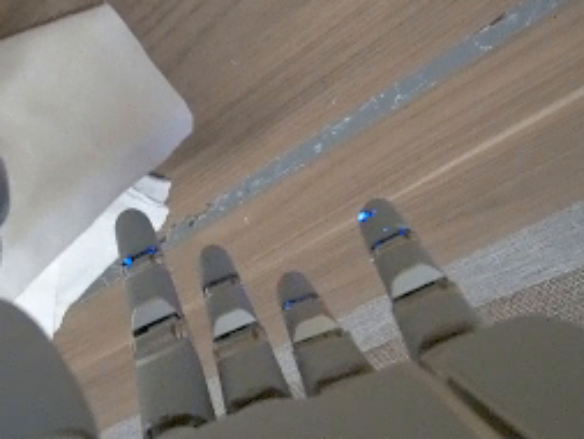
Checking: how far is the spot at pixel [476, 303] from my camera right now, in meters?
0.512 m
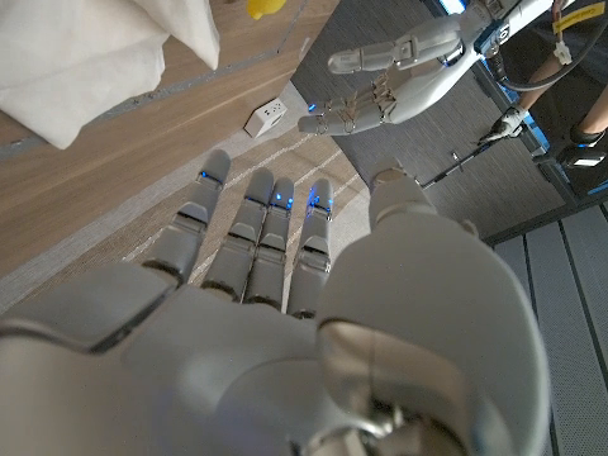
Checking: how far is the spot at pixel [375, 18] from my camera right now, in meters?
1.788 m
